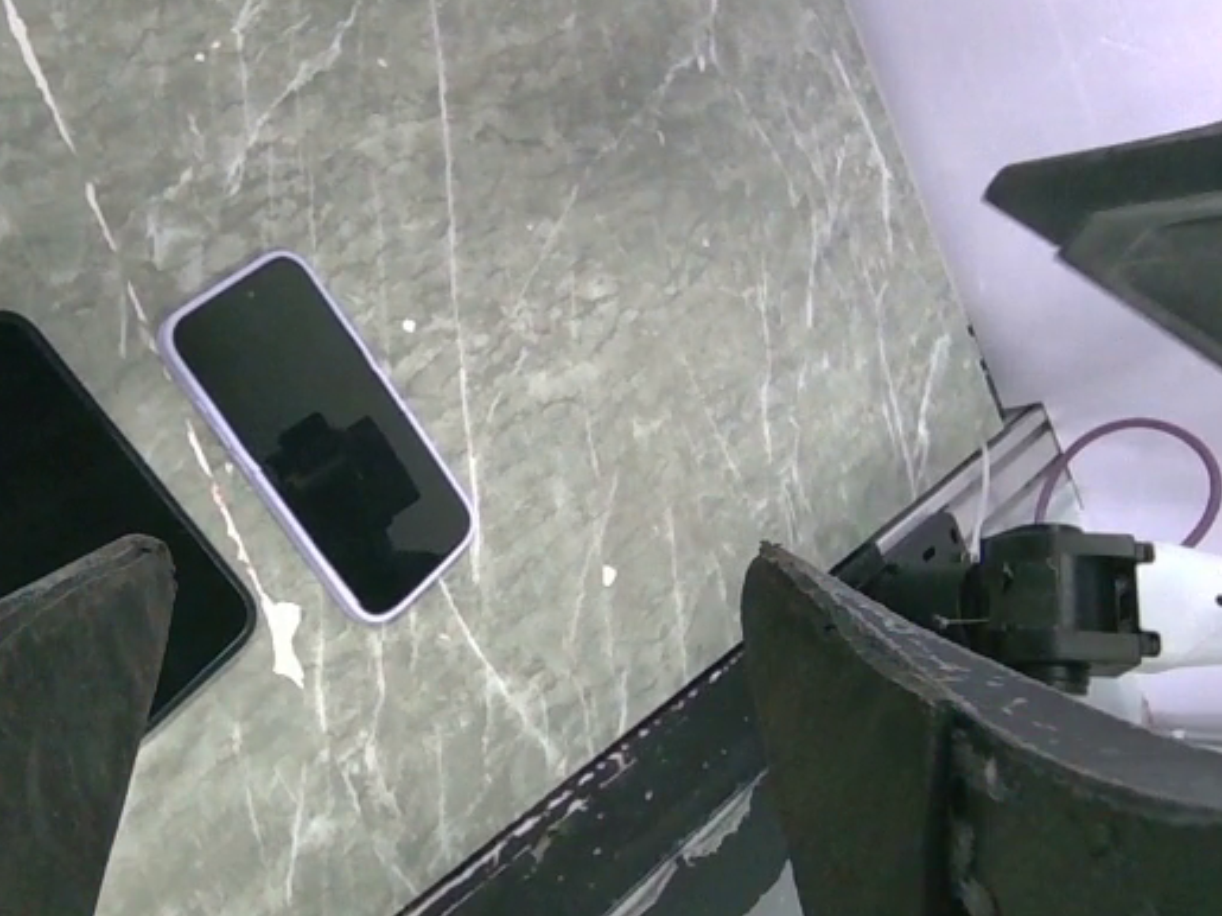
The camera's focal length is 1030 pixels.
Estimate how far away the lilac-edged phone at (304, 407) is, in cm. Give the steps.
True size: about 15.2 cm
Edge pixels: (216, 284), (431, 583)
Apparent size = sqrt((431 - 216)^2 + (583 - 284)^2) = 368 px
Depth = focal length * true size / apparent size = 1030 * 15.2 / 368 = 42.5 cm
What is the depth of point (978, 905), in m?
0.08
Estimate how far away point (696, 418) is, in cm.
57.6
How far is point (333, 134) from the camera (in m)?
0.47
